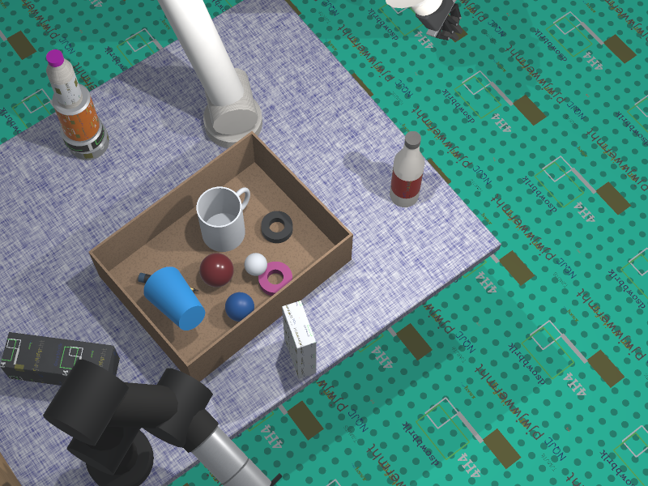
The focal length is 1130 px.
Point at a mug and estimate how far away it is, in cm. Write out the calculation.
Location: (222, 213)
Opposite edges: (221, 251), (223, 187)
Size in pixels = sqrt((223 - 221)^2 + (251 - 187)^2) = 64 px
True size: about 13.0 cm
Depth = focal length * true size / size in pixels = 1130 * 13.0 / 64 = 229.5 cm
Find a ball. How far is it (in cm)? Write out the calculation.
Location: (239, 306)
Opposite edges: (228, 316), (249, 295)
Size in pixels = sqrt((249 - 228)^2 + (316 - 295)^2) = 30 px
True size: about 5.5 cm
Depth = focal length * true size / size in pixels = 1130 * 5.5 / 30 = 207.2 cm
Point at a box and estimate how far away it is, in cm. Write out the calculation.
Location: (52, 357)
Opposite edges: (57, 384), (62, 339)
Size in pixels = sqrt((62 - 57)^2 + (384 - 339)^2) = 45 px
True size: about 8.8 cm
Depth = focal length * true size / size in pixels = 1130 * 8.8 / 45 = 221.0 cm
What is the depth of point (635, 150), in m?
3.187
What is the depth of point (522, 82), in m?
3.278
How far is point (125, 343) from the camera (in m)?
2.183
